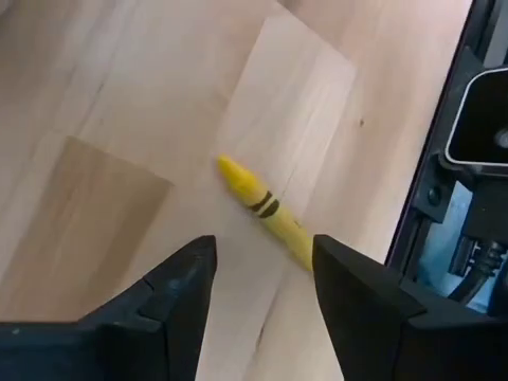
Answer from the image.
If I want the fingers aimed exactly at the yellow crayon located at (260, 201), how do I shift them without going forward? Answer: Left 0.1 centimeters; up 1.4 centimeters
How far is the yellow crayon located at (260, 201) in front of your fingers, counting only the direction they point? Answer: Approx. 0.9 centimeters
